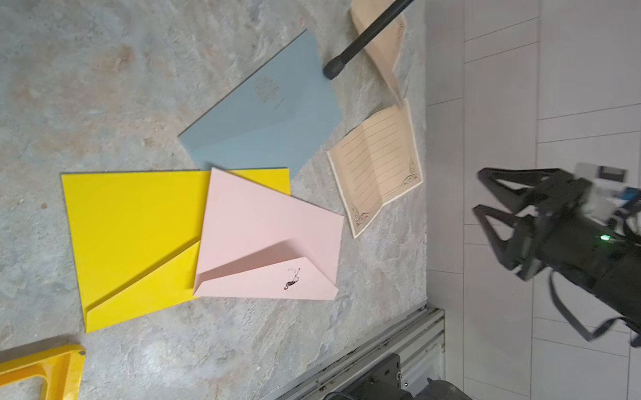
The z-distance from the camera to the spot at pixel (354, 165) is 0.490 metres.
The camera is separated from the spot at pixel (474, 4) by 0.674 metres.
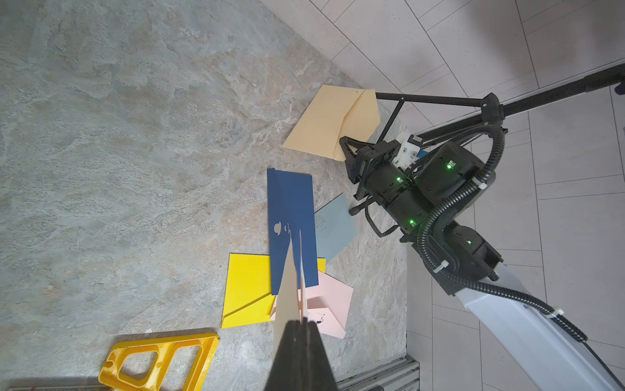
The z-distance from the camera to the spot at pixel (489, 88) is 0.578 metres.
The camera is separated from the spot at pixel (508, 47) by 0.472 metres.
